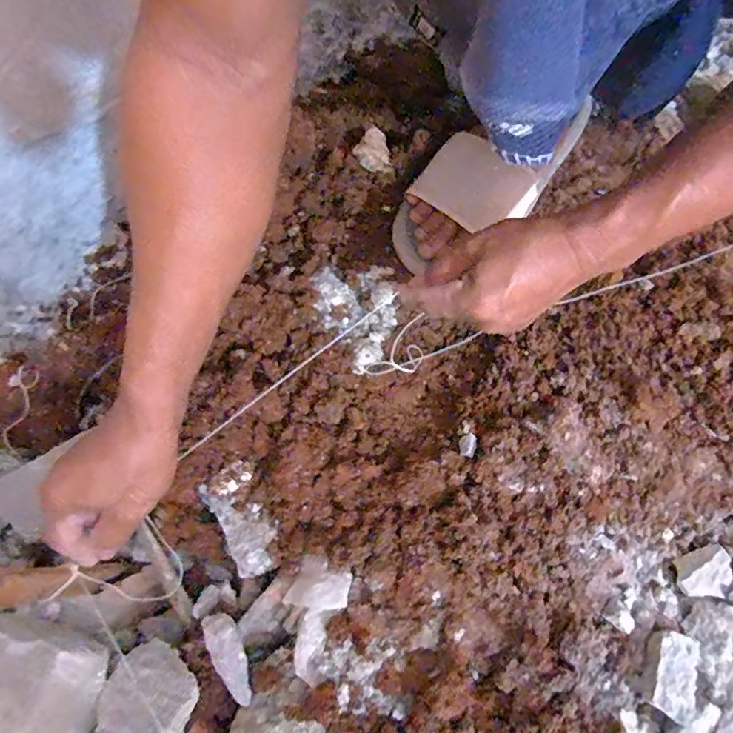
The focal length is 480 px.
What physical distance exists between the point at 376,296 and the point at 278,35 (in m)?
0.244

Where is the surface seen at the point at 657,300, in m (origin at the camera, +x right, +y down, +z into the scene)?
(0.246, -0.056, 0.410)

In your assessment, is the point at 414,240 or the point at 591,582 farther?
the point at 414,240

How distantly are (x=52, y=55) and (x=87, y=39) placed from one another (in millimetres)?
32

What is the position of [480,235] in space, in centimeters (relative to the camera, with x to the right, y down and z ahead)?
(7.6, -8.8, 32.5)

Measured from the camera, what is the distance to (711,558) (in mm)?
353

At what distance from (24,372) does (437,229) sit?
15.37 inches

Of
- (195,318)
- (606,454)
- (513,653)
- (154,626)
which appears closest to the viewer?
(195,318)

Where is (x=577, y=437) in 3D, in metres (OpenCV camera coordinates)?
(0.159, 0.054, 0.364)

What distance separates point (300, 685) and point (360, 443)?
6.91 inches

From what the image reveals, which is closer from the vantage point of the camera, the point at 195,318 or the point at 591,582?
the point at 195,318

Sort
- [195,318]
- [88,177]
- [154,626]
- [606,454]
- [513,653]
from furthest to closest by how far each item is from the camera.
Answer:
[88,177] → [154,626] → [606,454] → [513,653] → [195,318]

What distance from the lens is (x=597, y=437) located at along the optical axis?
0.382m

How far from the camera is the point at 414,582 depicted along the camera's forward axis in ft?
1.168

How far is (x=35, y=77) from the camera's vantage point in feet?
1.294

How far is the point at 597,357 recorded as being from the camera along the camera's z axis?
0.396 m

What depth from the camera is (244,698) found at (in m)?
0.350

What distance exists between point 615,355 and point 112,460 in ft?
1.254

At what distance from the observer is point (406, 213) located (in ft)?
1.552

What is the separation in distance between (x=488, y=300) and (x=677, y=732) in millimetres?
297

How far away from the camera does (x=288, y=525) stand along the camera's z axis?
39.0 centimetres

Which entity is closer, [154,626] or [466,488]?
[466,488]

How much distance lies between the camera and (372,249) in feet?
1.543
